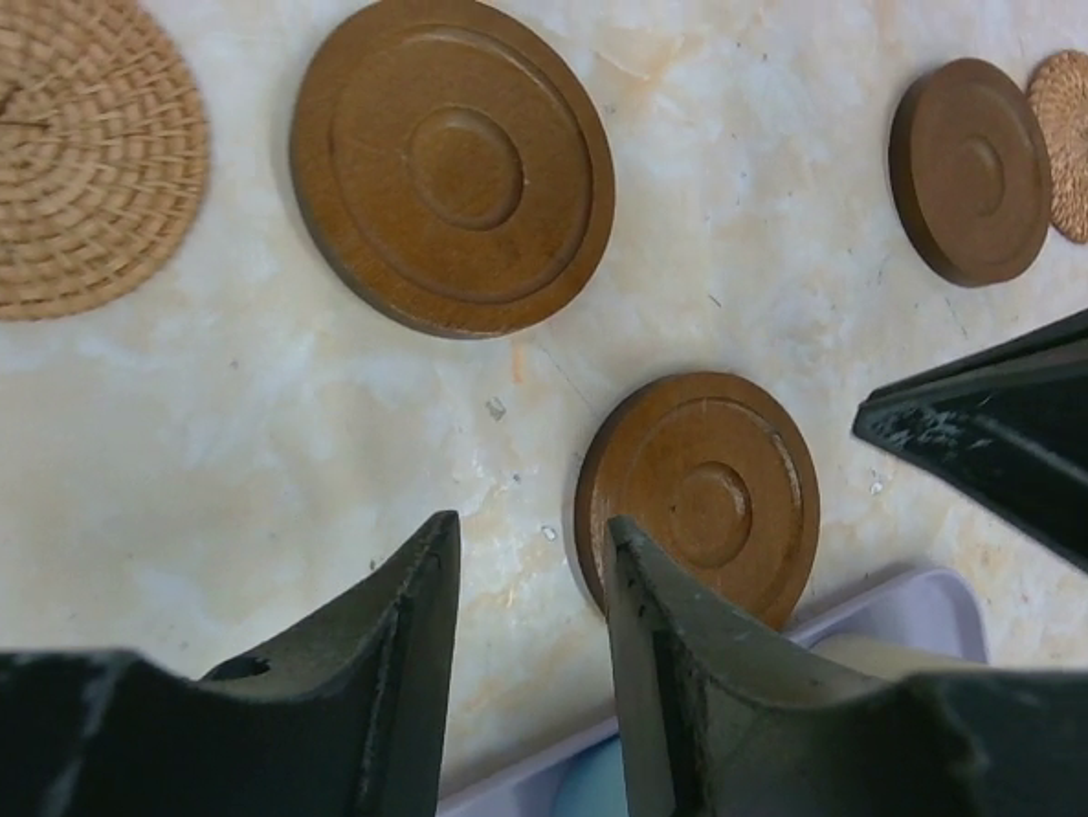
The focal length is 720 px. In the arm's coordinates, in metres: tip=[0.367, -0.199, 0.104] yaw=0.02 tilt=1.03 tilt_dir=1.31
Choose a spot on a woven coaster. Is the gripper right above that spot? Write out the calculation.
Woven coaster: at (52, 156)
Spot straight below the gripper: (421, 527)
Gap right in the image ≈ -0.103 m
Gap up in the image ≈ 0.096 m
Image right, in the arm's axes = (cos(yaw), sin(yaw)) = (cos(0.02), sin(0.02)) = (1.000, 0.020)
Image up, in the arm's axes = (-sin(yaw), cos(yaw)) = (-0.020, 1.000)
Move = gap right × image right + gap up × image up = -0.103 × (1.000, 0.020) + 0.096 × (-0.020, 1.000) = (-0.105, 0.094) m
Goal = tip + move = (0.367, -0.199) + (-0.105, 0.094) = (0.262, -0.105) m
Length of the move = √((-0.105)² + 0.094²) = 0.141 m
Lined up (within 0.02 m)? 0.141 ≥ 0.02, so no
